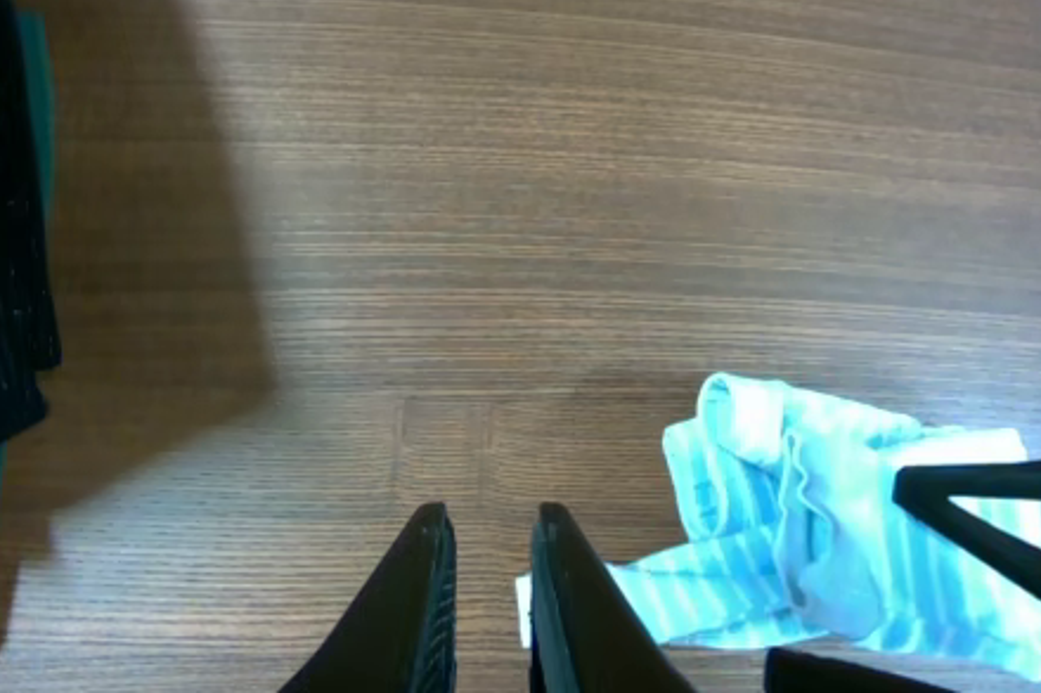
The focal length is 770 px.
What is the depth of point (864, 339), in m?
0.355
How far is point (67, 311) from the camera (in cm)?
31.7
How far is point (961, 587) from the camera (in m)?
0.287
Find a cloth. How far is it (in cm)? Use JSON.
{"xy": [807, 564], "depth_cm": 27.1}
